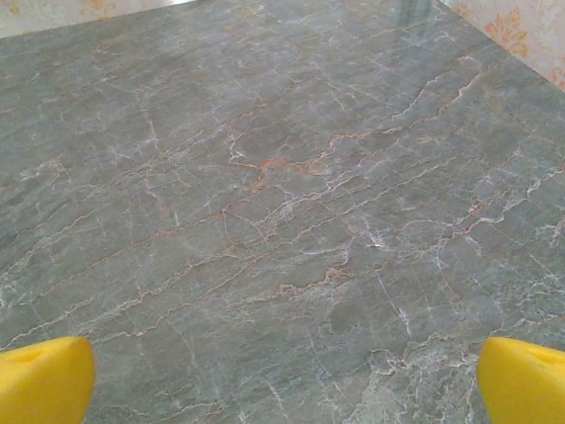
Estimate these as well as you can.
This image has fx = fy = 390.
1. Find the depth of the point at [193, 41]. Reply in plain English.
Estimated at 33.7cm.
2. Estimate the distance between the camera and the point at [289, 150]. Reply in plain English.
The camera is 23.8cm from the point at [289, 150].
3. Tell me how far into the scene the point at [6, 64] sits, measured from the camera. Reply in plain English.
Close to 33.5cm.
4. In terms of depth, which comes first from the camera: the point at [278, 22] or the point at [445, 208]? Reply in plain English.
The point at [445, 208] is closer.
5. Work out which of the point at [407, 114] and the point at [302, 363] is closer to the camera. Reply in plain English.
The closer one is the point at [302, 363].
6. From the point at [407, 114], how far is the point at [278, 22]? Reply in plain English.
It comes to 16.7cm.
